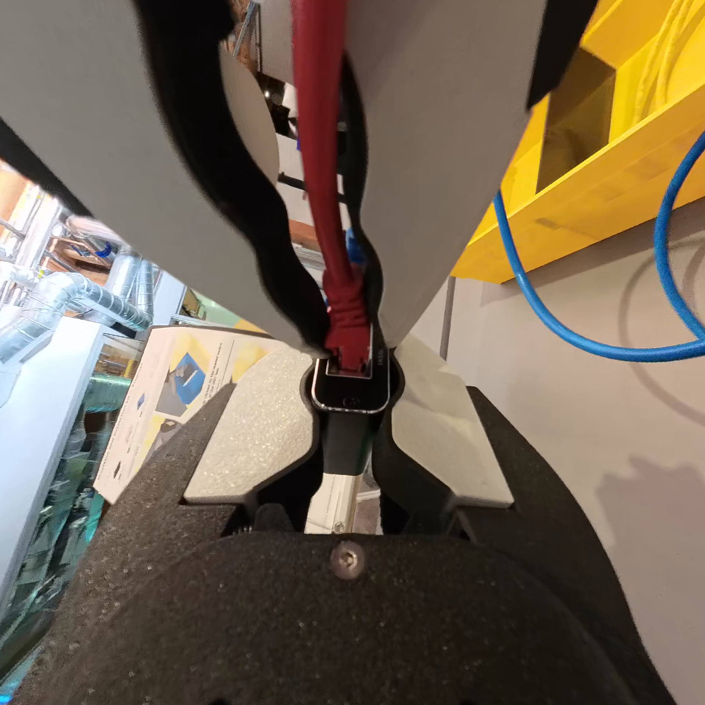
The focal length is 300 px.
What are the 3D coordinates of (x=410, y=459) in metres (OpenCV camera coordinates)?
(0.014, 0.025, 0.070)

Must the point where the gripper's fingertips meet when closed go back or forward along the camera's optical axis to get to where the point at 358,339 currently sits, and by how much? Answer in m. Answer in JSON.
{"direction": "back", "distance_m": 0.068}

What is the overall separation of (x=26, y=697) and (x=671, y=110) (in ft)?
0.939

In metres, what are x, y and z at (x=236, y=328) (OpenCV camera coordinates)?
(-0.181, -0.038, 0.463)

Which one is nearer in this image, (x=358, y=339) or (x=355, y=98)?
(x=355, y=98)

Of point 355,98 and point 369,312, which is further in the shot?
point 369,312

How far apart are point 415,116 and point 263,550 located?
2.72 inches

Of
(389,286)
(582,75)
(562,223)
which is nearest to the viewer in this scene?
(389,286)

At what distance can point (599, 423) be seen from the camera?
241 millimetres

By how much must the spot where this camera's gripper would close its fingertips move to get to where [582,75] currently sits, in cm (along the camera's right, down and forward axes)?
(22.2, -25.6, 13.9)

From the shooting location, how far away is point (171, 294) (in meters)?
3.778

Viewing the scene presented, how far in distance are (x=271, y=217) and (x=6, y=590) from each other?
3.455 m

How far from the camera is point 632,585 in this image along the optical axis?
7.79 inches

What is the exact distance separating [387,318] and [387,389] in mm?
29

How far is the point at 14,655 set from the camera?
2.882 meters

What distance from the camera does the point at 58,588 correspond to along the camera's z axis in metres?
3.133

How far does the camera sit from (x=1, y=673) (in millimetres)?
2741

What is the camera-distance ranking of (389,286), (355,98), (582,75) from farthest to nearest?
(582,75) > (389,286) > (355,98)

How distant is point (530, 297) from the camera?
0.192 metres

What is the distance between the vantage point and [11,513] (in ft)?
6.731

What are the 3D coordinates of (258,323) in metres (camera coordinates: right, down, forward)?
(-0.021, -0.006, 0.066)

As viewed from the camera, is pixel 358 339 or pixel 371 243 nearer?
pixel 371 243

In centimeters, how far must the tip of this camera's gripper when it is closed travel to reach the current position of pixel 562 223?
23.5

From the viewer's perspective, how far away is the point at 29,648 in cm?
307.1

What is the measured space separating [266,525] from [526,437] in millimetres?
319

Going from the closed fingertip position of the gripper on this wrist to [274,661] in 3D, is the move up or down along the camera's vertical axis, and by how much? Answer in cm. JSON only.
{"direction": "down", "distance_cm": 5.0}

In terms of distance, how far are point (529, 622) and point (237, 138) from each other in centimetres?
8.7
